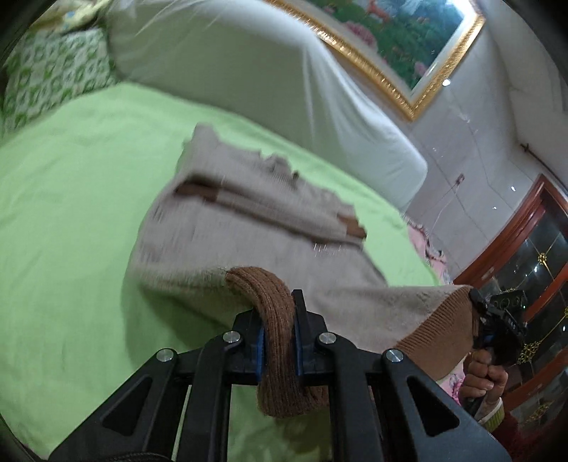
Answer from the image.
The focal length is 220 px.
distance from camera to point column 358, row 110 (millimetres) = 660
spatial distance point column 358, row 110 to point column 248, row 316 (millimetres) = 805
farther from lens, point column 98, row 256 or point column 163, row 188 = point column 163, row 188
direct distance point column 419, row 130–point column 163, row 188 (millimetres) = 1281
depth at point column 248, row 316 (millimetres) = 95
shallower of point column 144, row 216 and point column 419, row 130 = point column 144, row 216
